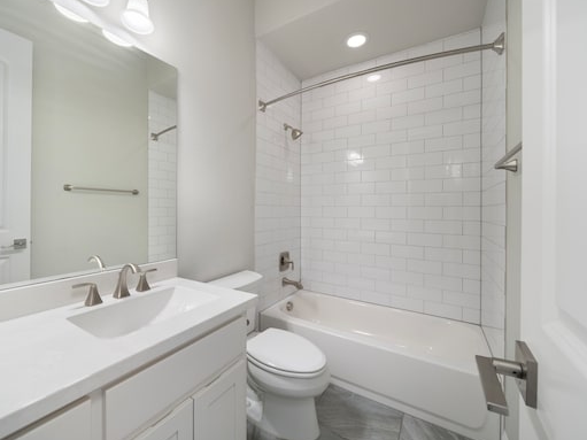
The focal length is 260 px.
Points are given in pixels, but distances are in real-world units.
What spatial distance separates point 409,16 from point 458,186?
4.01 ft

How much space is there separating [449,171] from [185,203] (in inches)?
74.8

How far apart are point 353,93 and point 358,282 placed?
1666 millimetres

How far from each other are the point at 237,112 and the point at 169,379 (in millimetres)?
1642

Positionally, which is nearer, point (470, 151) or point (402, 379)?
point (402, 379)

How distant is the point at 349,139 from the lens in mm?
2404

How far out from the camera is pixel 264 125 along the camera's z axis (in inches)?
83.4

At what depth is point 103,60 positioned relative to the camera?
1071 millimetres

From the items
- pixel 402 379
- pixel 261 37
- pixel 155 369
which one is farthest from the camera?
pixel 261 37

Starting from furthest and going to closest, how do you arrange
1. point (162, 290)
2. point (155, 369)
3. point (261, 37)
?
point (261, 37) > point (162, 290) > point (155, 369)

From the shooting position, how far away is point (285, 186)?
2404mm

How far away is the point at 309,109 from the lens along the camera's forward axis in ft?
8.41

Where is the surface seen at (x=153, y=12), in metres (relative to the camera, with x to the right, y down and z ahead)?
(-0.73, -1.07, 1.25)

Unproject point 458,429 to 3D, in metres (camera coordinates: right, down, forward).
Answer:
(0.86, 1.11, 1.54)

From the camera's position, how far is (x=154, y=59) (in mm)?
1260

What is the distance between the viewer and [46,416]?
471mm

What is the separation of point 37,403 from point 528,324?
90 cm

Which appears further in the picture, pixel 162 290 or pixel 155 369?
pixel 162 290

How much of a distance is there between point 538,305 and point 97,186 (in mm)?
1408

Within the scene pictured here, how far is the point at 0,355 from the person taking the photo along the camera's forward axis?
563 millimetres

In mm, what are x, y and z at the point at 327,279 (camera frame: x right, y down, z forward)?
(296, 557, 2540)

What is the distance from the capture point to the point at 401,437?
150 cm
